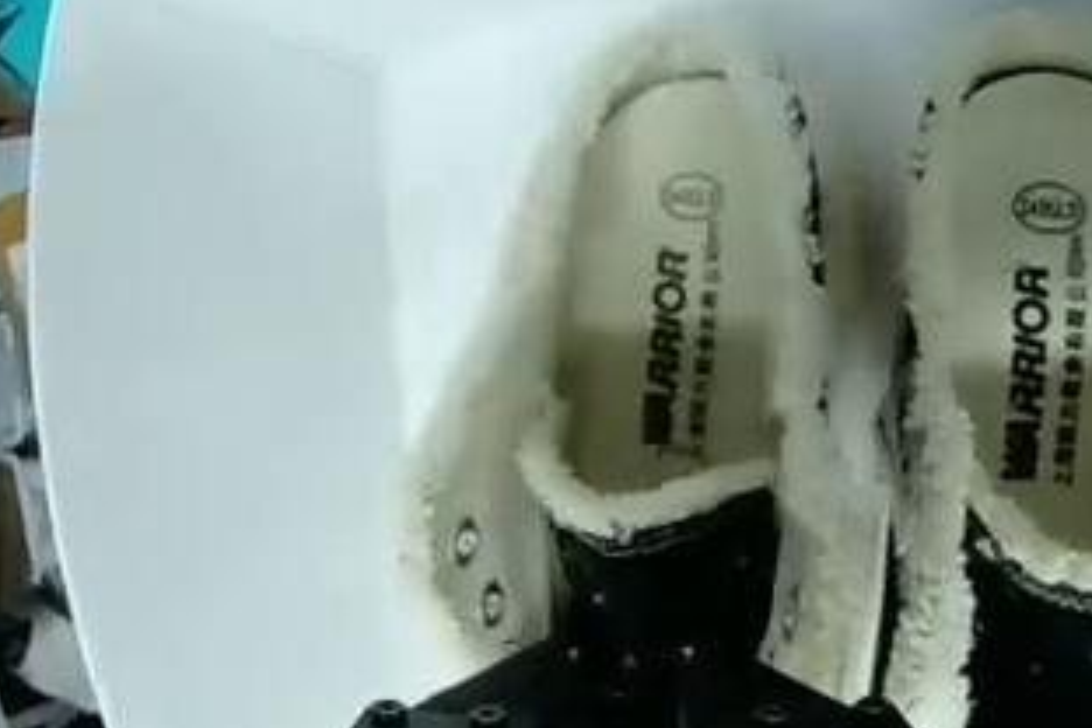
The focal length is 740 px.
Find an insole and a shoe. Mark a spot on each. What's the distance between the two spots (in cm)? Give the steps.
Insole: at (663, 341), depth ≈ 19.3 cm
Shoe: at (687, 201), depth ≈ 18.7 cm
Difference in the image plane ≈ 3.7 cm
Depth difference = 19.3 - 18.7 = 0.6 cm
Distance = √(difference in the image plane² + depth difference²) = √(3.7² + 0.6²) = 3.7 cm
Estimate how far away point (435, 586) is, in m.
0.133
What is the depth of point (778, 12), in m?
0.193
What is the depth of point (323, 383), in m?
0.224
